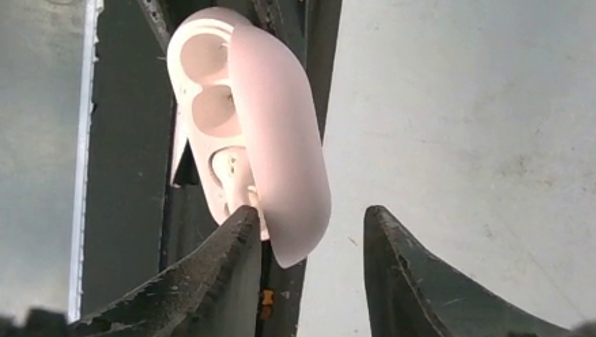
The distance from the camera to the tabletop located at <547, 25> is 28.6 cm.
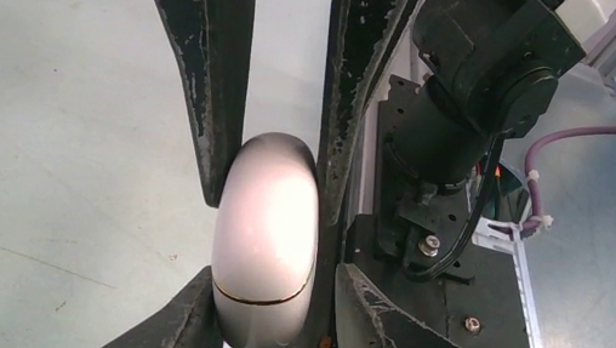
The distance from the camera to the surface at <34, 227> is 26.6 cm.
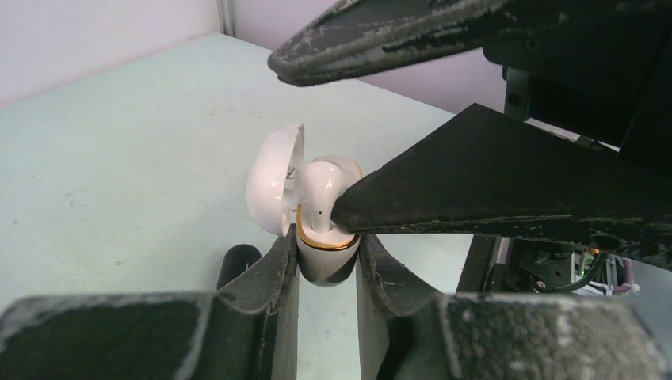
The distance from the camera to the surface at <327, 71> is 7.3 cm.
